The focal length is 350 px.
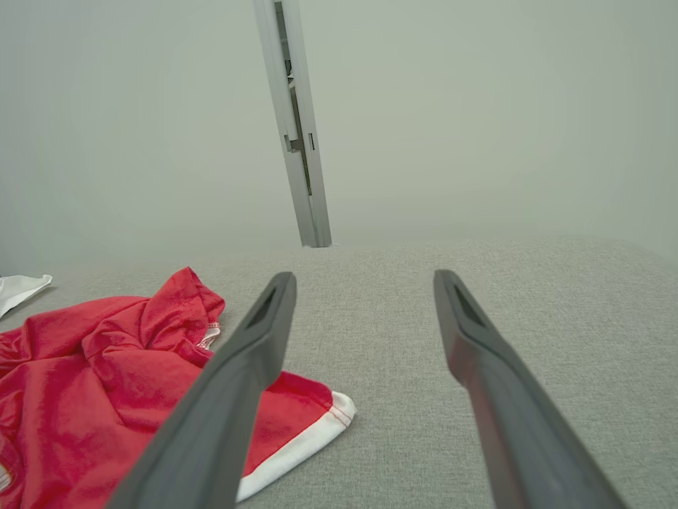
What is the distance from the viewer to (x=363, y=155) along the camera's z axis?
74.0cm

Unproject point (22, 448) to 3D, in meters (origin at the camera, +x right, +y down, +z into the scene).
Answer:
(-0.211, 0.129, 0.231)

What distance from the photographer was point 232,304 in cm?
39.8

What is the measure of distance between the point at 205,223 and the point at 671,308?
85.8 cm

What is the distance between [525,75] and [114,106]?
2.784ft

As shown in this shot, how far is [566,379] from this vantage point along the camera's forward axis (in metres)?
0.252

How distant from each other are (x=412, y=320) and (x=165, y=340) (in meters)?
0.225

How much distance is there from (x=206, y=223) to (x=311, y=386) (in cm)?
70.8

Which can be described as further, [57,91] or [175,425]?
[57,91]

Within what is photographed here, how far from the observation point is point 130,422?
0.817ft

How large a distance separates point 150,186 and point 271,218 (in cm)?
30.0

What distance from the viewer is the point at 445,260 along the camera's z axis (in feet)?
1.436

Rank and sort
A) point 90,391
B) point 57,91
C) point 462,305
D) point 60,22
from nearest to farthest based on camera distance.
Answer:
1. point 462,305
2. point 90,391
3. point 60,22
4. point 57,91

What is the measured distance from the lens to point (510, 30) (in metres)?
0.601

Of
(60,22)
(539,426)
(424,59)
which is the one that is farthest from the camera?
(60,22)

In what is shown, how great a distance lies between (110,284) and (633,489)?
1.905 feet

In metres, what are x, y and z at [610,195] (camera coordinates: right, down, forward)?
(0.566, -0.123, 0.696)

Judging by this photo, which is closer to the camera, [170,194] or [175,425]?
[175,425]

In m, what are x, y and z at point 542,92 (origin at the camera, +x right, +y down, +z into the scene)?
(0.384, -0.305, 0.635)

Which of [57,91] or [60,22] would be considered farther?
[57,91]

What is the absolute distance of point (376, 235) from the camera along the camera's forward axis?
2.660 feet

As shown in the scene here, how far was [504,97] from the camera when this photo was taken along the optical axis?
2.129ft

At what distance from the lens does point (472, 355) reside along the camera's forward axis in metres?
0.080
